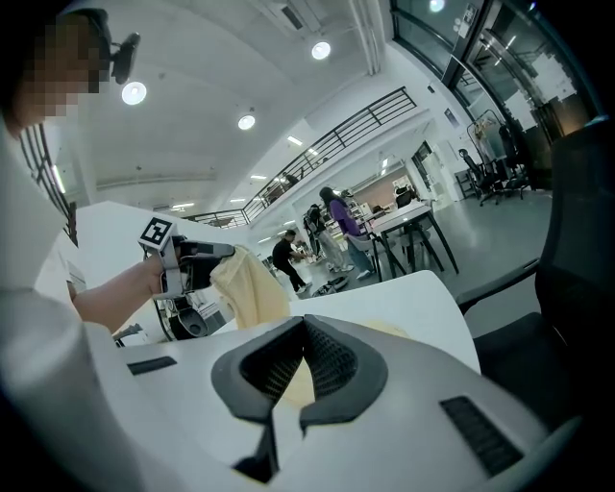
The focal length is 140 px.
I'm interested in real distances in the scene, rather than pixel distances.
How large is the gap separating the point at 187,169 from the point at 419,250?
321.75 inches

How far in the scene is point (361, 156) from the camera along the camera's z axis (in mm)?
3780

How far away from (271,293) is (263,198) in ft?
21.656

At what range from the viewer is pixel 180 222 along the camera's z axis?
9.238 ft

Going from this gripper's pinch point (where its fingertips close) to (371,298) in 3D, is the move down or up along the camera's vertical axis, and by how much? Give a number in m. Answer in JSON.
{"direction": "down", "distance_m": 0.138}

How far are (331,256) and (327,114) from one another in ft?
15.593

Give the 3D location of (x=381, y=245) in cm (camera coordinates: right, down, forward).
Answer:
(96.9, 3.3, 171.0)

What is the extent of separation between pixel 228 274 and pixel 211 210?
9829mm

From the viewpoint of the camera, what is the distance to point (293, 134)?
5.749m

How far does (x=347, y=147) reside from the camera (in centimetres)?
378.5

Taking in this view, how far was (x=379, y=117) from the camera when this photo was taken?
10.877 feet

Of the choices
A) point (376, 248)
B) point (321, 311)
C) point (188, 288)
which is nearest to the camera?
point (188, 288)

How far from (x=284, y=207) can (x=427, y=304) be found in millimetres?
5499

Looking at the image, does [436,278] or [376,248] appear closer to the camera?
[436,278]

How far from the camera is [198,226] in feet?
10.546

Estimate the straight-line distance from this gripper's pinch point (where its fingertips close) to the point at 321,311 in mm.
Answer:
492

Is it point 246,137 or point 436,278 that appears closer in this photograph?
point 436,278

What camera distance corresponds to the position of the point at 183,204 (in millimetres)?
6346

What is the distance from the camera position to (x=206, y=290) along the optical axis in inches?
104.50

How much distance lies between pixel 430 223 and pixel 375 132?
3640 millimetres

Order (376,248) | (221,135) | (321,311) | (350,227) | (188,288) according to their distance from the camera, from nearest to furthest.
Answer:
(188,288), (321,311), (376,248), (350,227), (221,135)

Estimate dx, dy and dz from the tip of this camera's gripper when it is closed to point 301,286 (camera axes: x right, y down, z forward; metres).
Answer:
(-0.085, 0.999, 3.284)

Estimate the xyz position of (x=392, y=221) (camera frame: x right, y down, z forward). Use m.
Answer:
(1.015, -0.249, 1.534)

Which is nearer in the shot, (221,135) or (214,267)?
(214,267)

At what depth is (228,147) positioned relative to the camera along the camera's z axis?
15.284 feet

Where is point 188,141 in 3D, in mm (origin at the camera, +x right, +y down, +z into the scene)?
(-4117, -3588, 3698)

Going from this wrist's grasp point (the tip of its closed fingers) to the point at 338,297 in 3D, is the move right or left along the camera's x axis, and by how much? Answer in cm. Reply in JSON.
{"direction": "right", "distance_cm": 14.9}
